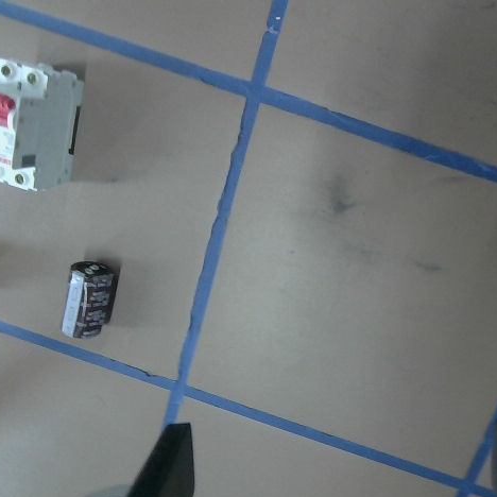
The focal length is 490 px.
### Turned upside down by a half turn, would the image show the capacitor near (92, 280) in its right half?
Yes

### Turn the image upside down: which of the white circuit breaker or the capacitor would now appear lower?
The white circuit breaker

### If this image were projected onto a see-through screen, is the capacitor on the right or left for viewers on the projector's side?
Left

### Would a line sliding down from the top of the photo reach the white circuit breaker before the capacitor?
Yes

### If this image were displayed mirrored, would the white circuit breaker show up on the left or right half?
Right

